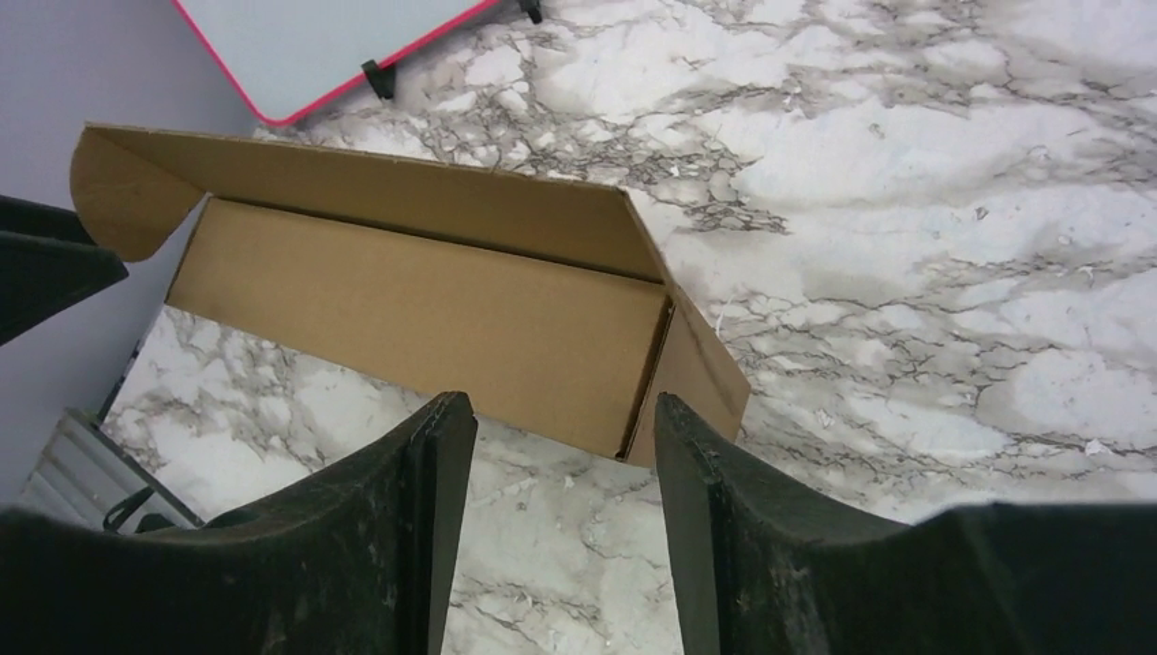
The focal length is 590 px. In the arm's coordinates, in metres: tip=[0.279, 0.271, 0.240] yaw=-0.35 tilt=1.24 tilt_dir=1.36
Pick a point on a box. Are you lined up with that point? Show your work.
Box: pixel (475, 280)
Where the gripper would land if lowered straight down: (620, 433)
Error right in the picture ~ -0.056 m
Error up in the picture ~ 0.062 m
Picture right, in the arm's axes = (cos(yaw), sin(yaw)) = (cos(-0.35), sin(-0.35)) = (0.939, -0.343)
Picture up, in the arm's axes = (-sin(yaw), cos(yaw)) = (0.343, 0.939)
Move = error right * picture right + error up * picture up = -0.056 * (0.939, -0.343) + 0.062 * (0.343, 0.939) = (-0.031, 0.077) m
Goal = tip + move = (0.279, 0.271) + (-0.031, 0.077) = (0.248, 0.348) m
Length of the move = sqrt((-0.031)**2 + 0.077**2) = 0.083 m
Lined up (within 0.02 m)? 0.083 >= 0.02, so no
